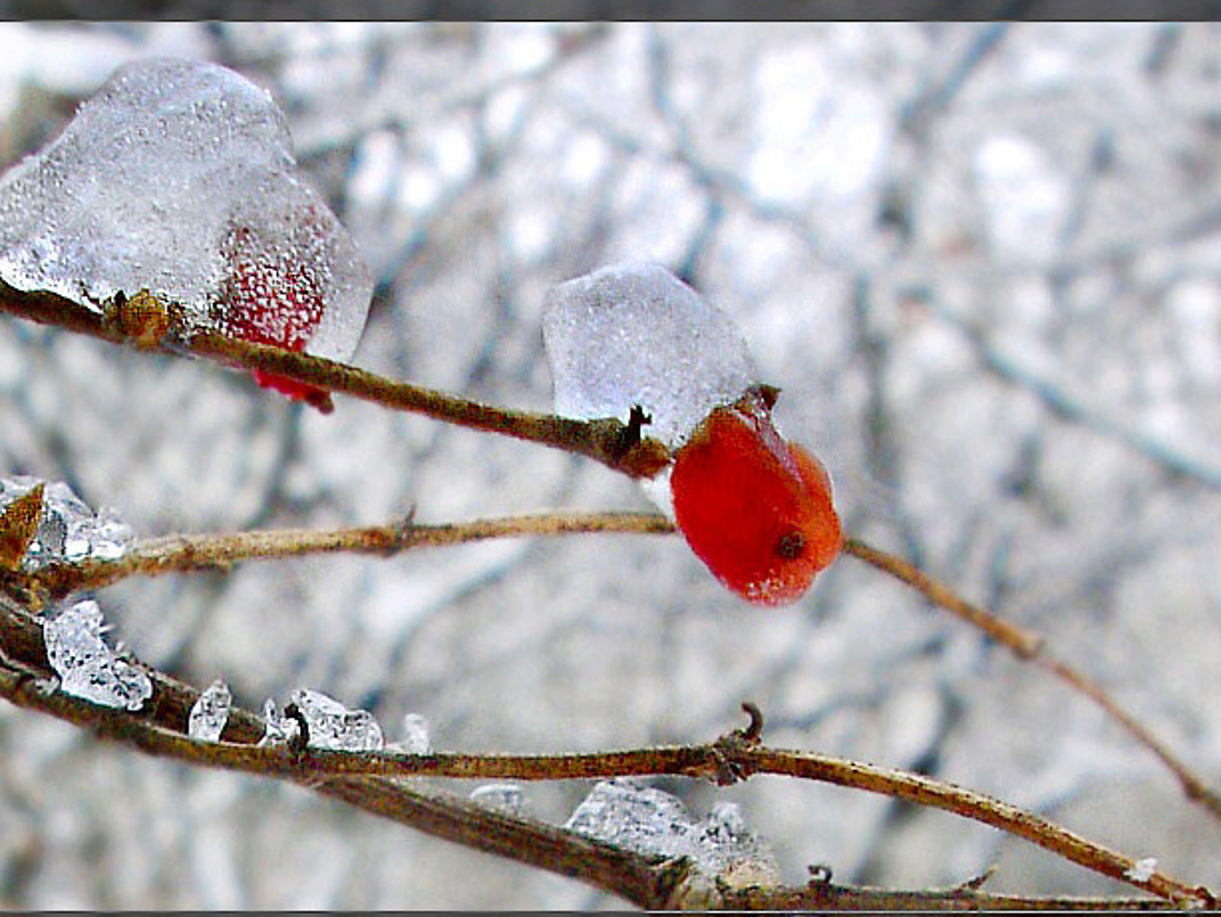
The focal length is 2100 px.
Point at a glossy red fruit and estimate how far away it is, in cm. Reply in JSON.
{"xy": [754, 504], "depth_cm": 9.5}
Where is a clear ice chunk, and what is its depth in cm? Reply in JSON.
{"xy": [185, 213], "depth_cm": 9.8}
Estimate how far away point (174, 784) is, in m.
0.117
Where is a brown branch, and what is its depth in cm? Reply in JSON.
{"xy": [360, 780], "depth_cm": 9.5}
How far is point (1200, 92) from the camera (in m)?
0.119
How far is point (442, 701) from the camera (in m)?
0.114
